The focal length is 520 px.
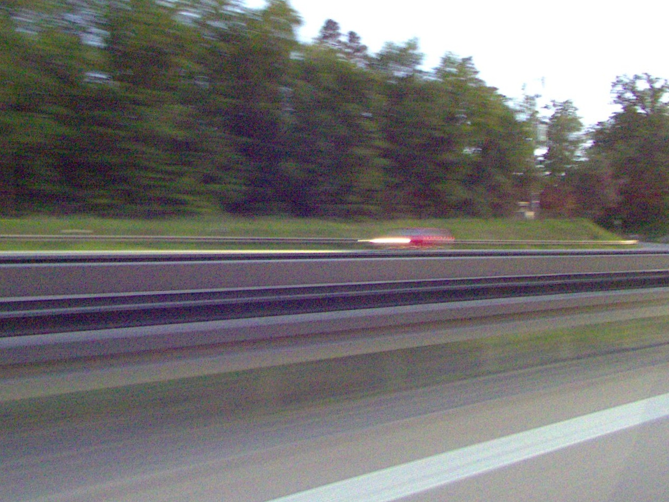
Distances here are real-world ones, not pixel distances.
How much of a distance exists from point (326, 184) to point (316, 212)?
2.58 m

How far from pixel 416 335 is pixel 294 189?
44.0 meters

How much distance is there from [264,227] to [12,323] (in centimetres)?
3157

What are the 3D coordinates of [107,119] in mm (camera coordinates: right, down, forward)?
(-18870, -10465, 41477)

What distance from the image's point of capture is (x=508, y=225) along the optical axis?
5053 cm

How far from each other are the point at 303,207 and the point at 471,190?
1755cm

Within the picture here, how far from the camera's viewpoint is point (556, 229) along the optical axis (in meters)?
54.0

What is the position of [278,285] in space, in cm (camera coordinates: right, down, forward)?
(-44, 26, 402)

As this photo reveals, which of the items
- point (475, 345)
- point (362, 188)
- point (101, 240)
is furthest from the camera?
point (362, 188)

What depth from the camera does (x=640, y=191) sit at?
76.4 meters

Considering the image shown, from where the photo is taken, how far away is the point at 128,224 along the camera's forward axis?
31067mm

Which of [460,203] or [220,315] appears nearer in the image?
[220,315]

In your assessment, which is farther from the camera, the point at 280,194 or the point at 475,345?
the point at 280,194

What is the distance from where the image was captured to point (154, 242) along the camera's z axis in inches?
1181

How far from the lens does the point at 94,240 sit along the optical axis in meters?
27.3

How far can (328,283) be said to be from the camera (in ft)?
14.1

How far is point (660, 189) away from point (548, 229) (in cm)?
3130

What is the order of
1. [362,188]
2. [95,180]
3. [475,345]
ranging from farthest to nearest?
[362,188] > [95,180] > [475,345]

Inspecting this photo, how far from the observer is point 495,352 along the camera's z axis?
6747mm

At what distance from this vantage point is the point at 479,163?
54239mm

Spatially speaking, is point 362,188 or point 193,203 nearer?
point 193,203

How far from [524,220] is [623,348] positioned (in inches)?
1912

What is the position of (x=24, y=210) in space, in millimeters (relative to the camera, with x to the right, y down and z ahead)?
(-22502, -2813, 35898)
